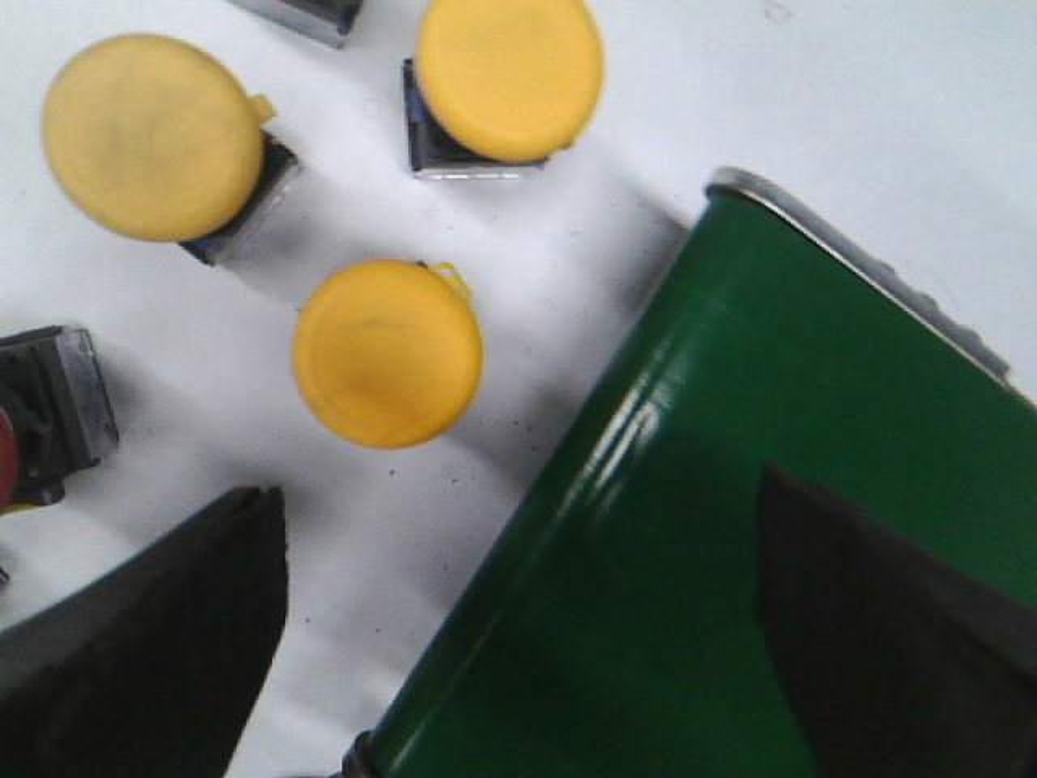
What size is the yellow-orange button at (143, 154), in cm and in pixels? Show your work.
True size ≈ 3.7 cm
Edge pixels: (108, 225), (197, 48)
Apparent size = √((197 − 108)² + (225 − 48)²) = 198 px
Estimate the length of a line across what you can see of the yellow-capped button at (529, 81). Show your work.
True size ≈ 3.7 cm
Edge pixels: (418, 81), (601, 81)
Apparent size = 601 − 418 = 183 px
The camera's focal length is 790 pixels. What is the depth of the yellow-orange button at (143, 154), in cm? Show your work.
Distance = focal length × true size ÷ apparent size = 790 × 3.7 ÷ 198 = 14.8 cm
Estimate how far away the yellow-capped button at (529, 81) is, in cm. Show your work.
Distance = focal length × true size ÷ apparent size = 790 × 3.7 ÷ 183 = 16.0 cm
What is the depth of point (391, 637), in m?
0.24
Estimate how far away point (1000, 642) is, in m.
0.07
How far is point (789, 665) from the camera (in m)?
0.11
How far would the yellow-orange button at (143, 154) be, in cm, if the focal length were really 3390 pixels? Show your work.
Distance = focal length × true size ÷ apparent size = 3390 × 3.7 ÷ 198 = 63.3 cm
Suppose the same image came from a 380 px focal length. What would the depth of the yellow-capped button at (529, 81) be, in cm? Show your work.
Distance = focal length × true size ÷ apparent size = 380 × 3.7 ÷ 183 = 7.7 cm
